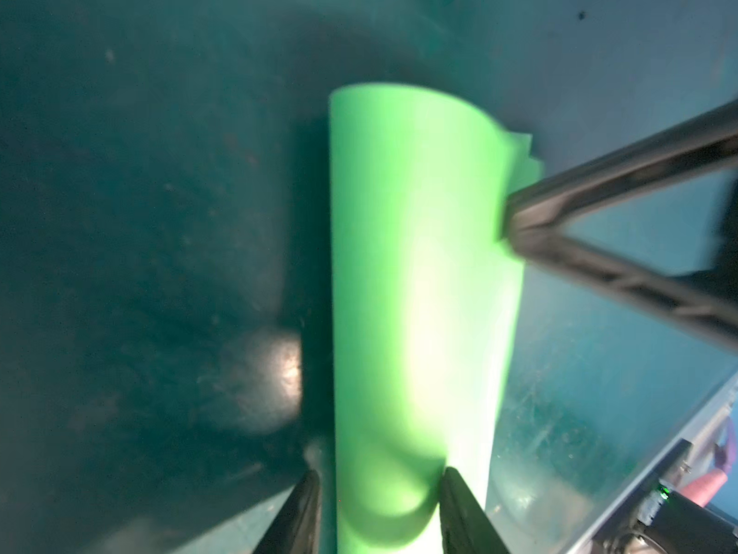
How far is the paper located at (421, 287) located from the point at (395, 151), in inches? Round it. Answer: 1 inch
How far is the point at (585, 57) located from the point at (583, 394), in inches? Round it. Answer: 7 inches
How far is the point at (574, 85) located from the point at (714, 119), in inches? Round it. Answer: 2 inches
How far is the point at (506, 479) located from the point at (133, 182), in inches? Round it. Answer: 8 inches
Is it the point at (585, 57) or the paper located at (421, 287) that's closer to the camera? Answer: the paper located at (421, 287)
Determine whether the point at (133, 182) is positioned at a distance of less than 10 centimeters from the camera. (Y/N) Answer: Y
